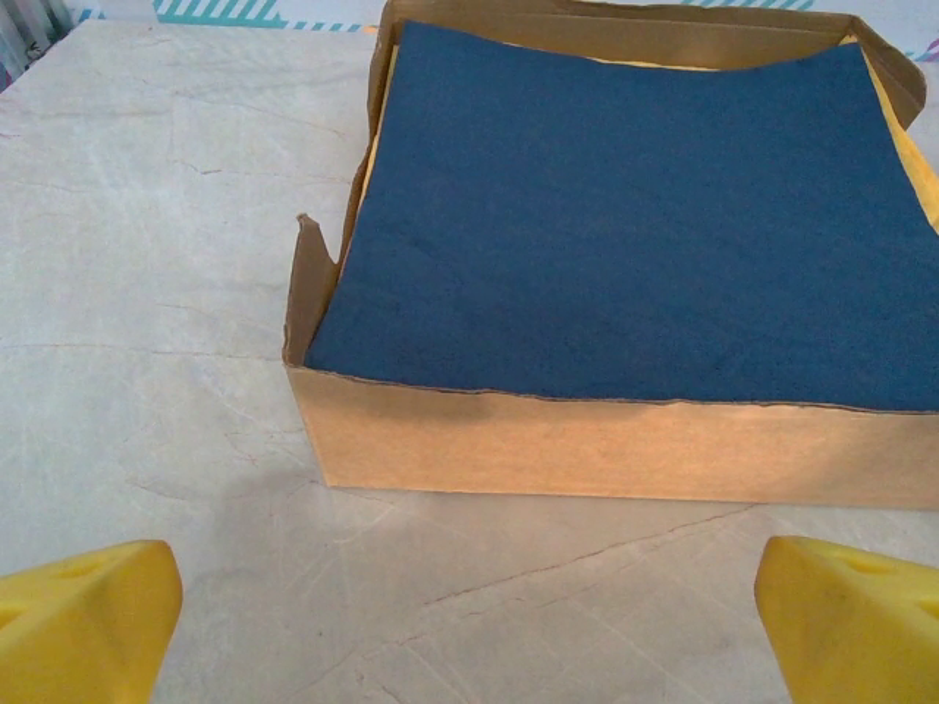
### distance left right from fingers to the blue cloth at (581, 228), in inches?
right: 1.6 in

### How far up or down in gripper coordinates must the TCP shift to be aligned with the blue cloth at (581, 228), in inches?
up: 1.0 in

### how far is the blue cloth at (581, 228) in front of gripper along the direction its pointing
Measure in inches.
approx. 4.9 in

